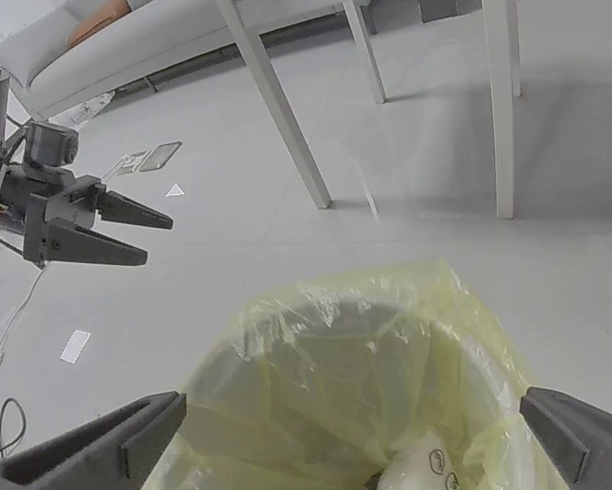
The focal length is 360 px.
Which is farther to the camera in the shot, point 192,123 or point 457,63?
point 192,123

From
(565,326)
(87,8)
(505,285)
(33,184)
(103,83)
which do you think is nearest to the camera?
(33,184)

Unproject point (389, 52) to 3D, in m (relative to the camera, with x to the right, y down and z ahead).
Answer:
(0.260, -0.617, 1.053)

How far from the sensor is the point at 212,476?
0.227 m

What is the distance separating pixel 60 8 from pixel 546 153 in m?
3.087

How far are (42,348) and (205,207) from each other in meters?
0.526

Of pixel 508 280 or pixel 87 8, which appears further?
pixel 87 8

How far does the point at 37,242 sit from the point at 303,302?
0.197m

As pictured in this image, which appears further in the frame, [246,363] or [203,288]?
[203,288]

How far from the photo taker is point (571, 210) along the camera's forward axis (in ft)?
1.514

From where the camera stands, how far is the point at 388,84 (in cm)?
91.4

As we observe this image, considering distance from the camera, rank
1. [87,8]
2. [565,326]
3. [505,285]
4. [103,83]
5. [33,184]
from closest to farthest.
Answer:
1. [33,184]
2. [565,326]
3. [505,285]
4. [103,83]
5. [87,8]

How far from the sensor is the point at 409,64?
0.953 m

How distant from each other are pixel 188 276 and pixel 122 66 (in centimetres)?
152.2

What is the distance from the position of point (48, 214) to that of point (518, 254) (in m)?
0.537

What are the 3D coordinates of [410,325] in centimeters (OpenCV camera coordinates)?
(6.4, 5.0, 21.7)

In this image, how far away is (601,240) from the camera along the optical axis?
16.18 inches

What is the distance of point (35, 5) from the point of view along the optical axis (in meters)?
2.218

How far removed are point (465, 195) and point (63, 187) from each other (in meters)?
0.554

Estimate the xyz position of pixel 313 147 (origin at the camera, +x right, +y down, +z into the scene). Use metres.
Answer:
(0.015, -0.229, 0.842)

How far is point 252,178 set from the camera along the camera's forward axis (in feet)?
2.824

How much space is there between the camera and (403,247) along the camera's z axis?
0.557 m

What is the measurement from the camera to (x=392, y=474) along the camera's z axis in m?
0.298
